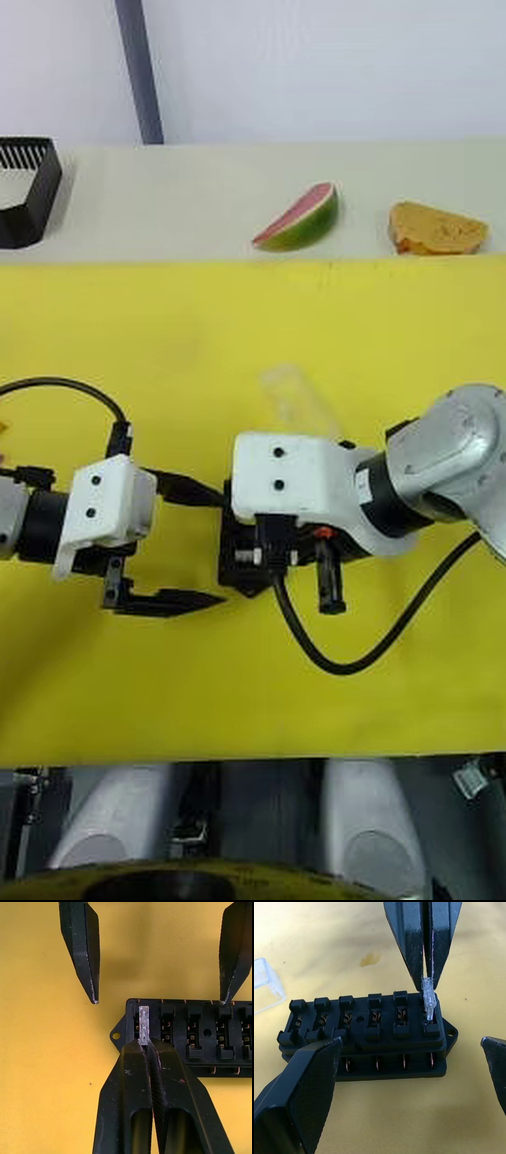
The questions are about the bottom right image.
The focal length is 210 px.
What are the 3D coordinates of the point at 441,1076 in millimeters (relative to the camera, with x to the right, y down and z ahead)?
(32, 25, 106)

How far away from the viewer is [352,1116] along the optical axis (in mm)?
105

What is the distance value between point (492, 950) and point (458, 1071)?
0.366ft

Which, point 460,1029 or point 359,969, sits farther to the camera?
point 359,969

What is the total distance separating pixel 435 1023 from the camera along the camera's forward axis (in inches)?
3.80

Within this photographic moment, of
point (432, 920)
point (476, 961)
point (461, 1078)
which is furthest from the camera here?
point (476, 961)

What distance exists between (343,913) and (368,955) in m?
0.09

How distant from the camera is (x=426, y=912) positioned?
0.282 feet

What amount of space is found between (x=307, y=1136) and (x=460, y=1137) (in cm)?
6.5

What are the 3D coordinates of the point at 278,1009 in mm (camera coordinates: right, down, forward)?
(-78, -14, 161)

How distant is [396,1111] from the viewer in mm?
103

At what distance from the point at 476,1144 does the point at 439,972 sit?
76 millimetres

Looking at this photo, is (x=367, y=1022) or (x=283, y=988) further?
(x=283, y=988)

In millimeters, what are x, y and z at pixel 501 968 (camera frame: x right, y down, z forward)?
(91, -45, 148)

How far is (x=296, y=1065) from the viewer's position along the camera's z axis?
0.07m

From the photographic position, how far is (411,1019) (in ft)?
0.34

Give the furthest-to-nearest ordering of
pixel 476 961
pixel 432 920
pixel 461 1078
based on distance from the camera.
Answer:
pixel 476 961 → pixel 461 1078 → pixel 432 920

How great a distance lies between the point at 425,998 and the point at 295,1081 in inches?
2.48

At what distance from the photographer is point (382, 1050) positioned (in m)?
0.10

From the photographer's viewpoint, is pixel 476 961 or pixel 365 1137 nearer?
pixel 365 1137

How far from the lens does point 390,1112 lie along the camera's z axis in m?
0.10

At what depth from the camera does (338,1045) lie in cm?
9.7

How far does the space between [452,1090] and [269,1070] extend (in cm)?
10.9
